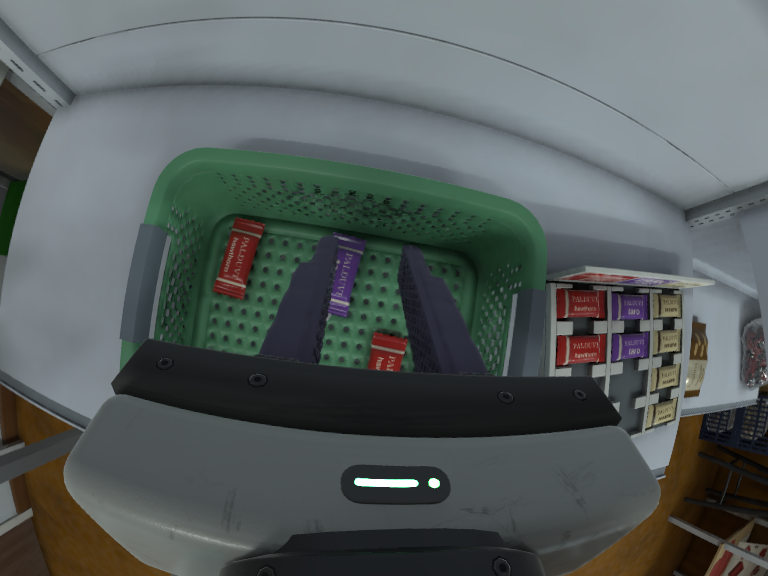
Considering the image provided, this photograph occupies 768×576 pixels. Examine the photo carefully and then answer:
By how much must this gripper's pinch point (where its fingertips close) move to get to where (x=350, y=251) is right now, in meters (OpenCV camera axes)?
(-0.017, -0.011, 0.059)

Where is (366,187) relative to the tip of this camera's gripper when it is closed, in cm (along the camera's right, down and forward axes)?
(-0.3, -5.2, 1.9)

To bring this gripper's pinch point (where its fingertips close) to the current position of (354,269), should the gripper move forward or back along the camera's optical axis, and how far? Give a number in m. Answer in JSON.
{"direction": "forward", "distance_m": 0.058}

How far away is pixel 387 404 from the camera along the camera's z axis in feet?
0.23

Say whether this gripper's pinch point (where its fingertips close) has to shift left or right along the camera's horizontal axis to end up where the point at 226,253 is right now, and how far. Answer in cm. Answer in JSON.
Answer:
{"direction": "left", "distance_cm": 11.9}

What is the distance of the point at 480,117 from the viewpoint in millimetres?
300

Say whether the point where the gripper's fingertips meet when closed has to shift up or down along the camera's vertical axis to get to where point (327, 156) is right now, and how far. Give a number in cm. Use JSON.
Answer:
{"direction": "up", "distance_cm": 10.1}

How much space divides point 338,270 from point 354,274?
0.01 metres

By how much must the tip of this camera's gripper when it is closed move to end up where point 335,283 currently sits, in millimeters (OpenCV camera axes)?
(-28, 15, 54)

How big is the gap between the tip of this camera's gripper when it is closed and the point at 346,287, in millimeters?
61

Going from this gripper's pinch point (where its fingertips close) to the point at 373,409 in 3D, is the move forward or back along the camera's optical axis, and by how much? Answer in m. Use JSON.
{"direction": "back", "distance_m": 0.140}

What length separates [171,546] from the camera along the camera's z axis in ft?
0.12

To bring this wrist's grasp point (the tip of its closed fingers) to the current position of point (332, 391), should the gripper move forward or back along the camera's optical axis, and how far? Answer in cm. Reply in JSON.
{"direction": "back", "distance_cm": 13.7}

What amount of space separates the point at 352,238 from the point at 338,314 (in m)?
0.06

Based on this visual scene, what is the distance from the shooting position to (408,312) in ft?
0.53

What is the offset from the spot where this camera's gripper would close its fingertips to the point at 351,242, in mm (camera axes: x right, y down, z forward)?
(-17, -19, 64)

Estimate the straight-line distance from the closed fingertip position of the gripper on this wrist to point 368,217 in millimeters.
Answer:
68

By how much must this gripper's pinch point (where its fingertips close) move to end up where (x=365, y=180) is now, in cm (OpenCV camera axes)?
(-0.3, -5.5, 1.4)

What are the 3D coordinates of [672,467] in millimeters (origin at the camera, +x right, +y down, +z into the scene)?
(1426, 887, 1058)

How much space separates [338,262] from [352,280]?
0.02 m
